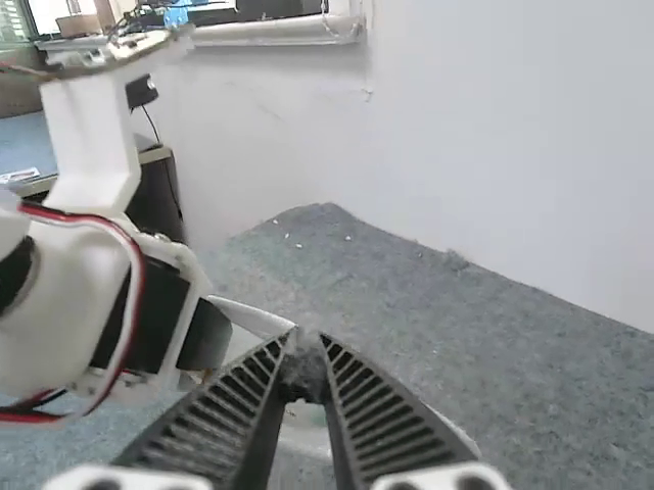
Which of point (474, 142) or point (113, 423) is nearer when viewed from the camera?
point (113, 423)

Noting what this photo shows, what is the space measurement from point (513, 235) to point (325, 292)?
19.9 cm

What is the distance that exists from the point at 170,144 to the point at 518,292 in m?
0.78

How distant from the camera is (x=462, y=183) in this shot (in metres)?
0.48

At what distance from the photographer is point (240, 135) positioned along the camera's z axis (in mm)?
754

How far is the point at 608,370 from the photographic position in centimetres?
36.3

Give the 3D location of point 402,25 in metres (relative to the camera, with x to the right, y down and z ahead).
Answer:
(0.065, -0.219, 0.459)

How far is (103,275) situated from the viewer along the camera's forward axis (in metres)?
0.13

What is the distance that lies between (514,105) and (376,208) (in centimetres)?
22.6

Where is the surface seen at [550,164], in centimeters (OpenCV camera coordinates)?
(18.8, -7.1, 40.8)

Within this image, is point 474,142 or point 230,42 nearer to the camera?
point 474,142

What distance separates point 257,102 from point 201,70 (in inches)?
5.60

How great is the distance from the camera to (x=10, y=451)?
0.34 m

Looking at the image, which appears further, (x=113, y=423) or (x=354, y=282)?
(x=354, y=282)

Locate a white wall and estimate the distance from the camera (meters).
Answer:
[510,133], 0.423 meters

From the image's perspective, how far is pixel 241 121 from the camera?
734 millimetres

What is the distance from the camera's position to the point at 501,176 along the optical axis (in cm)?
44.7

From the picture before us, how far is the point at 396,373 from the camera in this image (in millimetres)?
379
